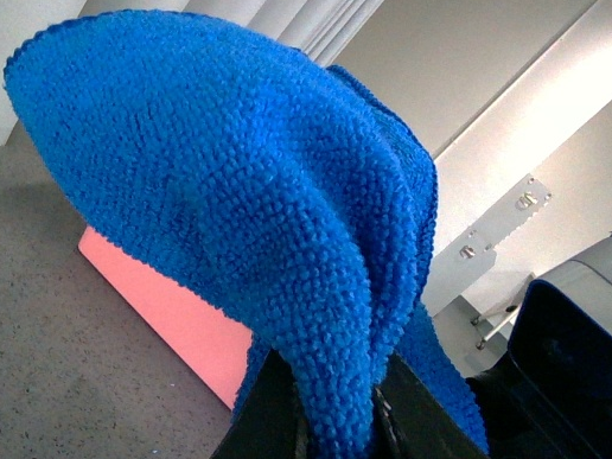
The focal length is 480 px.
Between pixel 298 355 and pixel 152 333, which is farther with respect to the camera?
pixel 152 333

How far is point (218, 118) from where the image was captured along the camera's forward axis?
8.5cm

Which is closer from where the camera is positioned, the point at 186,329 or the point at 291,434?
the point at 291,434

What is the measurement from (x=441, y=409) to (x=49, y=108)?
0.094 metres

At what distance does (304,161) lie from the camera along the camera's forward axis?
0.282 feet

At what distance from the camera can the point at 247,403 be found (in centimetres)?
6.8

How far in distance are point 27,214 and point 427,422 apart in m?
0.512

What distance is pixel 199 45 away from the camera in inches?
3.80

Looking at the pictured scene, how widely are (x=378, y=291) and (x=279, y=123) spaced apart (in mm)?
35

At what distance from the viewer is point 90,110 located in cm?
9.3

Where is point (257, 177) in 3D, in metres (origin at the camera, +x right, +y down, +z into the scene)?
(-0.008, -0.009, 0.080)

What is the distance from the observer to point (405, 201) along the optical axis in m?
0.085

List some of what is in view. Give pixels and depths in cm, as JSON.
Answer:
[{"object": "towel", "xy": [256, 199], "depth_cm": 7.9}, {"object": "salmon-pink bin", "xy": [166, 317], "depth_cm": 46.4}]

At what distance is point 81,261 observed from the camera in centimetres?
47.9

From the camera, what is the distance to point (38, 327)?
385 millimetres

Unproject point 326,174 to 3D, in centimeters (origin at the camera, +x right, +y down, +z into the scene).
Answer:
(0.4, -1.0, 8.6)

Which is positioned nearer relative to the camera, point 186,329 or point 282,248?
point 282,248

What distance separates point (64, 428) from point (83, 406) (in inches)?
1.01
